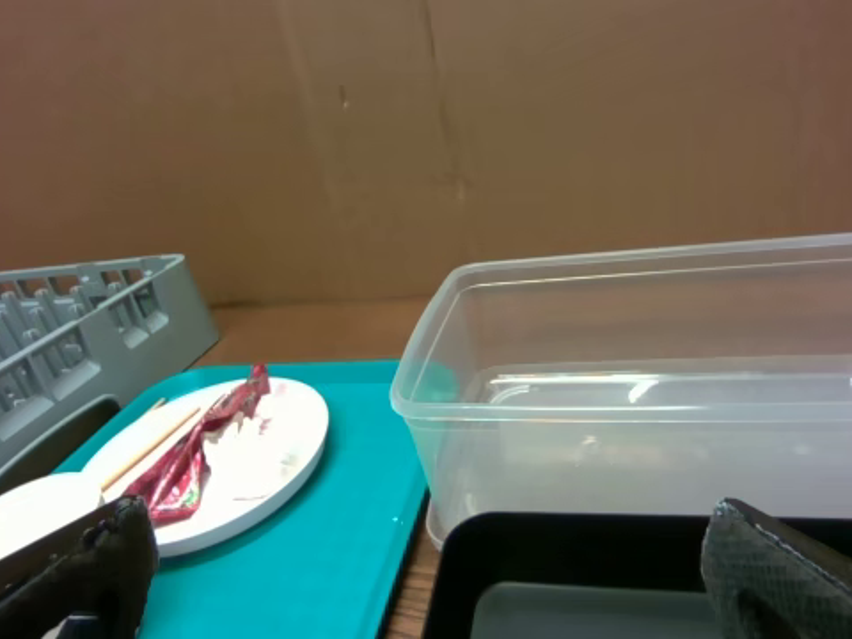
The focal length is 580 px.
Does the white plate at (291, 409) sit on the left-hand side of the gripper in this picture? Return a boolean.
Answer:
True
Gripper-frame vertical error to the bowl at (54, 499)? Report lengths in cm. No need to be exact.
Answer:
Down: 13 cm.
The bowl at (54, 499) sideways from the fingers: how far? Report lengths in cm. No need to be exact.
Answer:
Left: 19 cm.
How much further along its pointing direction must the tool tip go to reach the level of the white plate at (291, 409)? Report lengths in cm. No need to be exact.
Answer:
About 32 cm.
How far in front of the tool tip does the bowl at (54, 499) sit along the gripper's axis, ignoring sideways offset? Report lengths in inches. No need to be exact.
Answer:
About 6 in.
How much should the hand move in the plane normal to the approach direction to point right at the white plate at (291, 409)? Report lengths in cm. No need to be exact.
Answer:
Left: 11 cm and down: 19 cm.
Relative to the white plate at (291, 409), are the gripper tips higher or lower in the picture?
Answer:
Lower.
